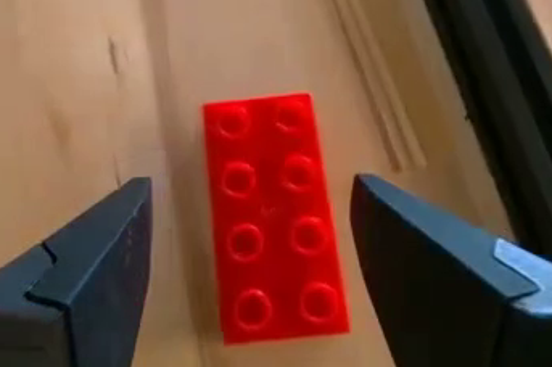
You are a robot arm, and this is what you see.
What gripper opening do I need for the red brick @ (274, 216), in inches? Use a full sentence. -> A gripper closing on the red brick @ (274, 216) needs an opening of about 1.2 inches.
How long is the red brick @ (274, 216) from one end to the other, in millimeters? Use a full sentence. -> Along its longest axis, the red brick @ (274, 216) measures 63 millimeters.
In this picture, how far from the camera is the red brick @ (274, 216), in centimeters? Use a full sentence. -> From the lens, the red brick @ (274, 216) is about 13.7 centimeters away.
